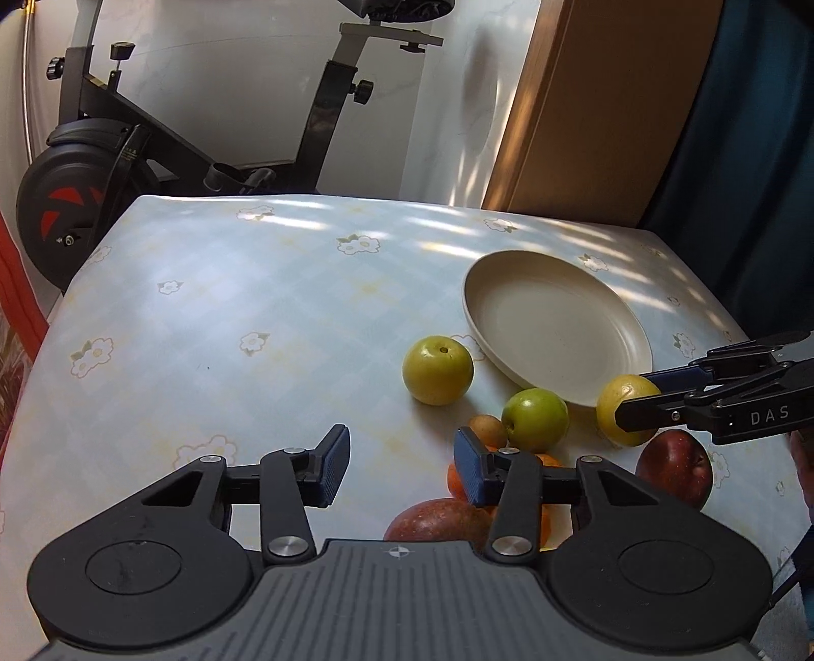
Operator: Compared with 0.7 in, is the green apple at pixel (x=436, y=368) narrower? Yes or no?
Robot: no
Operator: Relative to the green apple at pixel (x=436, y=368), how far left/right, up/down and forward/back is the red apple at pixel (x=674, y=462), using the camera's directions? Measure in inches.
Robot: right: 6.3 in, down: 2.5 in, back: 1.7 in
